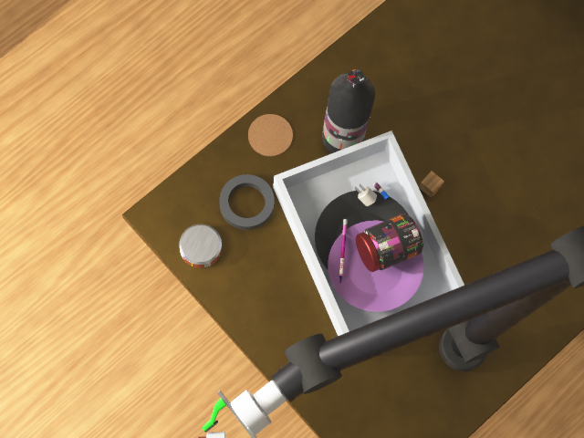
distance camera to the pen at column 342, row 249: 244 cm
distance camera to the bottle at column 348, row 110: 232 cm
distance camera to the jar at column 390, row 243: 236 cm
